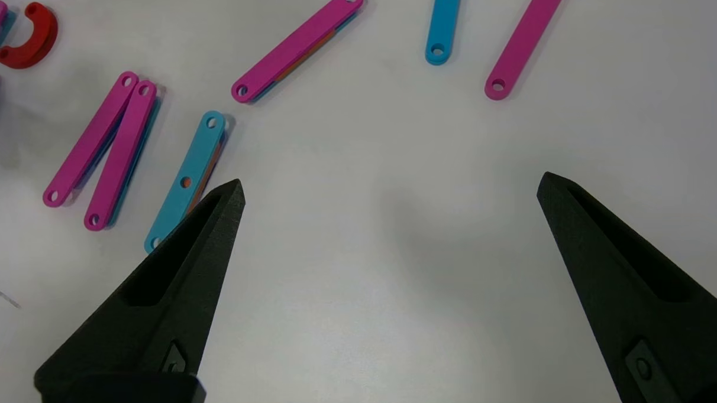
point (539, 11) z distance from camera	272 millimetres
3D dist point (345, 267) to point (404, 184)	71 millimetres
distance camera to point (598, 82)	261 millimetres
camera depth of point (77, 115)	342 millimetres
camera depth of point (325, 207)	278 millimetres
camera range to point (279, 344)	263 millimetres
